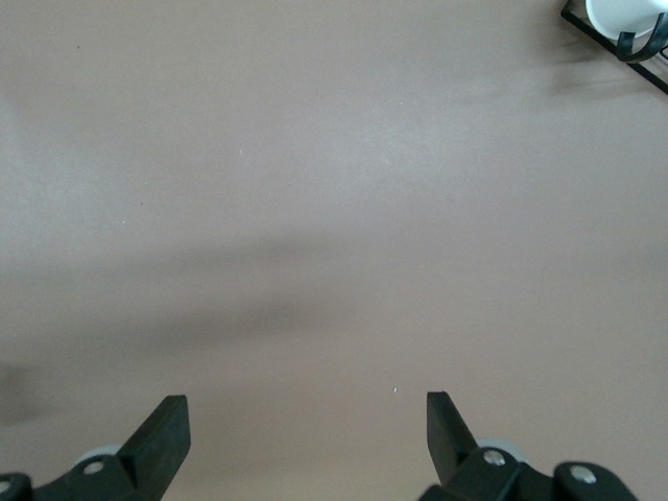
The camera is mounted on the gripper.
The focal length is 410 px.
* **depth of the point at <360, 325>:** 58cm
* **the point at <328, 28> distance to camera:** 52cm
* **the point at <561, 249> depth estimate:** 57cm
